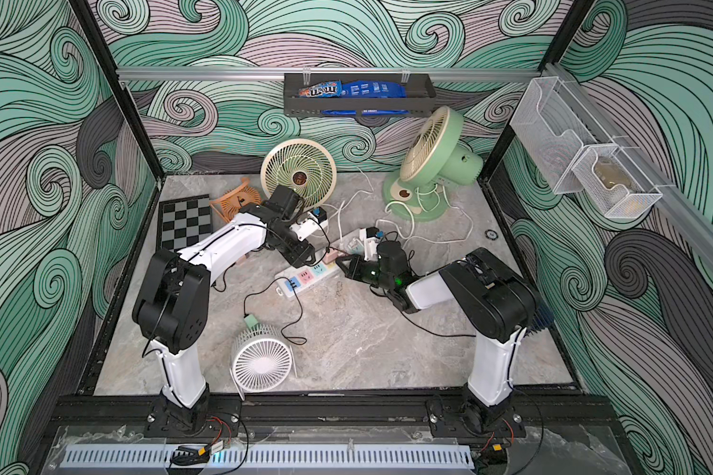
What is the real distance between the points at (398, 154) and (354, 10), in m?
0.52
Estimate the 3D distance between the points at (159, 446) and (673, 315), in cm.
103.9
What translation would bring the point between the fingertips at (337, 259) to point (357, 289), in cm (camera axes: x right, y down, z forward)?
5.5, 8.0, -2.4
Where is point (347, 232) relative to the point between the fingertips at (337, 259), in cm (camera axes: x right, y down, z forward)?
3.6, -6.8, 7.1
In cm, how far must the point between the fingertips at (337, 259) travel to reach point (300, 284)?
12.6
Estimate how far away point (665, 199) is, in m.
0.62
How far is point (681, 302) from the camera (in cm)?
62.4
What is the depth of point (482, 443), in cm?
72.4
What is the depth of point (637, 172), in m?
0.67
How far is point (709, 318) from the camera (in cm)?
58.2
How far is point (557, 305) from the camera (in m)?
0.93
